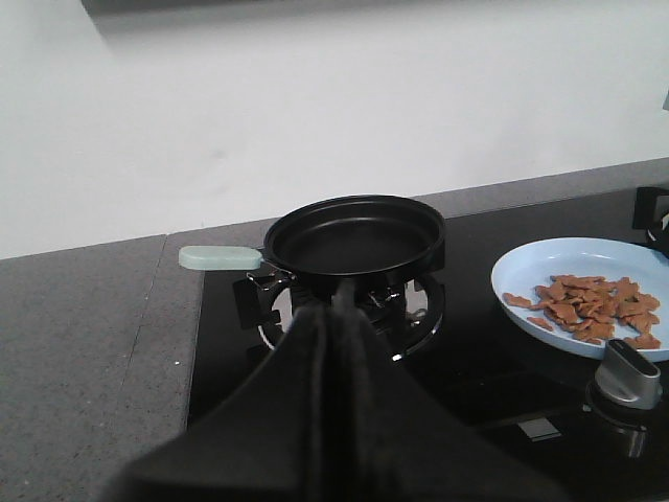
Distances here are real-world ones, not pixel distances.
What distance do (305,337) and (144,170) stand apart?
0.64 m

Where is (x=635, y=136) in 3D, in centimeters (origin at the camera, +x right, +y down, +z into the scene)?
(45.9, -14.0, 79.2)

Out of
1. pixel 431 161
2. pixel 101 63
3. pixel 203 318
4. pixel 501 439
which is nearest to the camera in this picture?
pixel 501 439

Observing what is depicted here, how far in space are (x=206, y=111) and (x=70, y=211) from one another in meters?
0.23

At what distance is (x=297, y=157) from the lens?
70.8 centimetres

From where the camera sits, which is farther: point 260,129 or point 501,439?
point 260,129

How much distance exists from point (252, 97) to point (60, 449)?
1.460 ft

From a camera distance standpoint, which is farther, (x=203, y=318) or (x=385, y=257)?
(x=203, y=318)

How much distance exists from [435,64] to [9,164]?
559 millimetres

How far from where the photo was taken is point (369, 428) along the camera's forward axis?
0.07 metres

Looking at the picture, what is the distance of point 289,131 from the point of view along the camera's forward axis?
69.0 cm

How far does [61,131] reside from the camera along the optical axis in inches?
25.18

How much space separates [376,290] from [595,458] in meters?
0.18

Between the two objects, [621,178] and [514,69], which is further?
[621,178]

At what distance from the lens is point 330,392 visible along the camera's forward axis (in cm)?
9.6

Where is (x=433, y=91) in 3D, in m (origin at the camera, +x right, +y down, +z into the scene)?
(0.134, -0.186, 0.703)

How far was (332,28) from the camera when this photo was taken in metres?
0.64

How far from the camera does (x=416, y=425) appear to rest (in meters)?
0.07

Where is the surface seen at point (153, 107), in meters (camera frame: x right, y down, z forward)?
(-0.229, -0.151, 0.647)

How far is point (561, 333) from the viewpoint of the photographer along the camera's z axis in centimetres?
43.5

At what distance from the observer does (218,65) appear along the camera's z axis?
63.9cm

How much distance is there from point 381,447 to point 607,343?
14.38 inches

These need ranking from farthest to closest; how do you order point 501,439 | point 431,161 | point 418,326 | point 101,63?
point 431,161 > point 101,63 > point 418,326 > point 501,439
